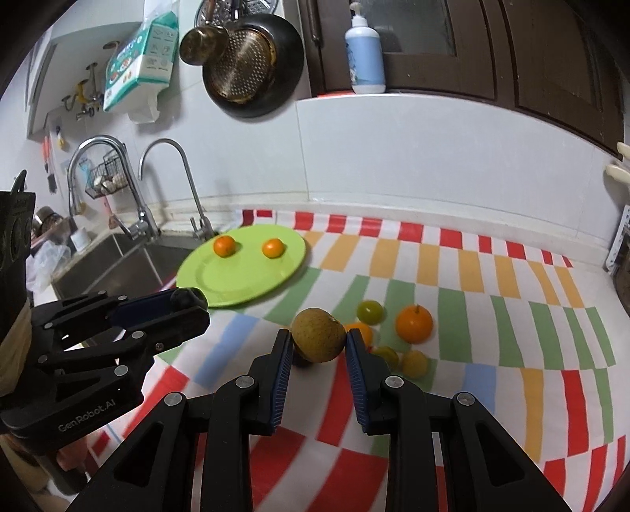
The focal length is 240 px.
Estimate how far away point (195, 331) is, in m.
0.129
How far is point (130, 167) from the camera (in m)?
0.484
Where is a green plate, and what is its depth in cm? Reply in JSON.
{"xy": [239, 278], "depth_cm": 36.1}
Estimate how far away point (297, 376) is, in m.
0.225
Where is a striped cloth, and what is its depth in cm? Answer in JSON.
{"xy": [519, 336], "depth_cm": 21.1}
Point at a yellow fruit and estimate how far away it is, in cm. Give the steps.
Position in the image: (318, 334)
Edge pixels: (295, 317), (338, 354)
Apparent size = √((338 − 295)² + (354 − 317)²) = 57 px
Real size ≈ 2.9 cm
Depth = focal length × real size ÷ apparent size = 240 × 2.9 ÷ 57 = 12.2 cm
